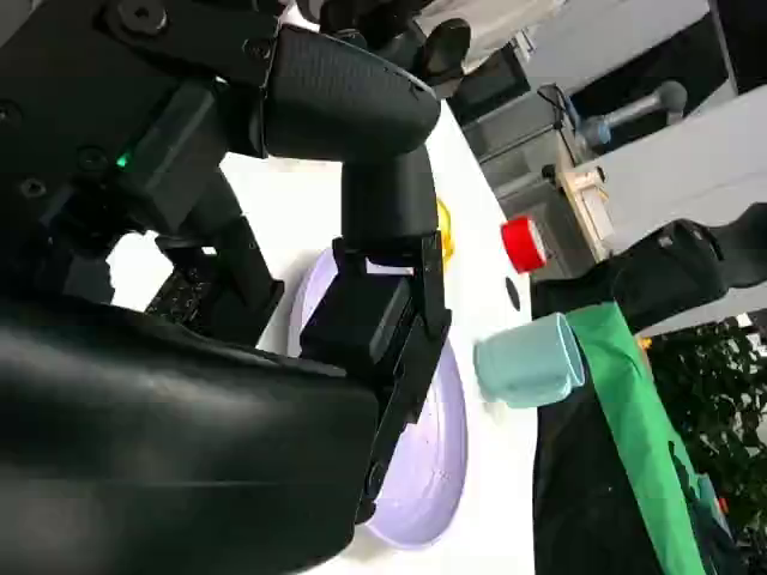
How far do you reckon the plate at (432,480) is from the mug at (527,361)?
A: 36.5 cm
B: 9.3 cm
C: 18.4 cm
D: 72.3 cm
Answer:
C: 18.4 cm
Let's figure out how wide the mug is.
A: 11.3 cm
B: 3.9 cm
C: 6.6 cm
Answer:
A: 11.3 cm
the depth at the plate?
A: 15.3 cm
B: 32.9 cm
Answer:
B: 32.9 cm
